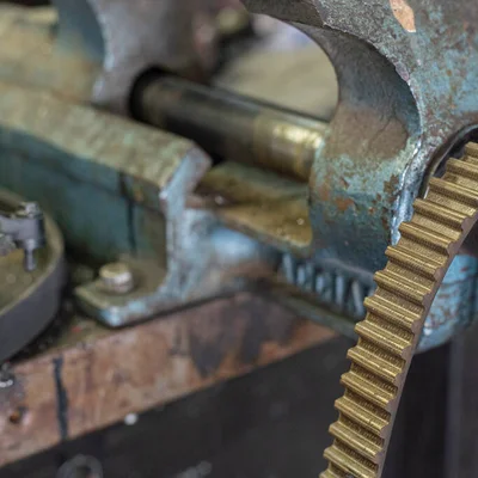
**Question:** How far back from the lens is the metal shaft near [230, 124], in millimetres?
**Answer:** Close to 665 mm.

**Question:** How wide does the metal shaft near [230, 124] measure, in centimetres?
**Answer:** The metal shaft near [230, 124]: about 3.2 cm.

